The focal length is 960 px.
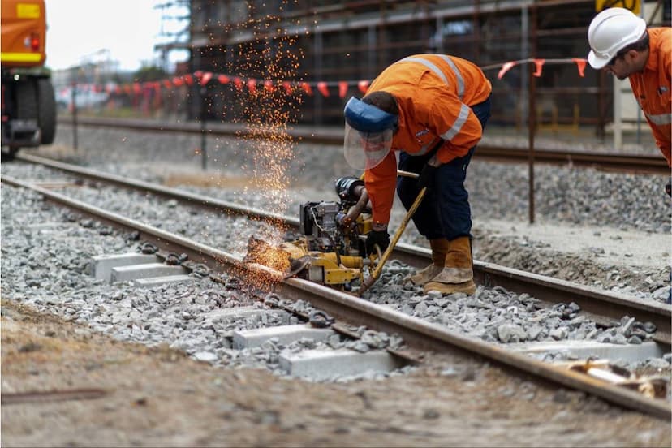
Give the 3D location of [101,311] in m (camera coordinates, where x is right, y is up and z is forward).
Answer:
(-1.55, -0.58, 6.34)

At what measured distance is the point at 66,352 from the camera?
192 inches

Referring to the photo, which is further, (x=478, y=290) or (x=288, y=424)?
(x=478, y=290)

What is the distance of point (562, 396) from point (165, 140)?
22.8m

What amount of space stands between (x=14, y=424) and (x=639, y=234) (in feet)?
24.3

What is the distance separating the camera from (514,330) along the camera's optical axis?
5262mm

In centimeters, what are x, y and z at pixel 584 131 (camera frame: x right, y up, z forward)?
(600, 224, 2319)

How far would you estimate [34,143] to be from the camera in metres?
17.6

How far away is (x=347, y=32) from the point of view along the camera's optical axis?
96.8ft

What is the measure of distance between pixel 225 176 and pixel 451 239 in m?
10.8

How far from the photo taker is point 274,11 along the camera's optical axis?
1259 inches

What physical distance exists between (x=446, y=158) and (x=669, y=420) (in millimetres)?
2830

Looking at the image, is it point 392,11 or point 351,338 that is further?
point 392,11

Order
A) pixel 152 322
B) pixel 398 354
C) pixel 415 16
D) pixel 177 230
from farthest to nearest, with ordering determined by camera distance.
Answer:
pixel 415 16
pixel 177 230
pixel 152 322
pixel 398 354

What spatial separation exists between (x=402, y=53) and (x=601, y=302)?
2217 cm

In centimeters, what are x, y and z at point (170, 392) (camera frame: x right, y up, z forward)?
(-70, -71, 408)

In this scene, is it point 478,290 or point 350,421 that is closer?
point 350,421

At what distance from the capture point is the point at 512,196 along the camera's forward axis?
488 inches

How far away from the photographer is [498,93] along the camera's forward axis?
24953 millimetres

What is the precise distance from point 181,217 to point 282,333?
18.6ft

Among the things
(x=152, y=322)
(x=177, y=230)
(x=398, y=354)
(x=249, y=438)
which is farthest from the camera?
(x=177, y=230)

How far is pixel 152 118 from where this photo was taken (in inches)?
1558

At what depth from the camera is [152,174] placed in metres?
17.3
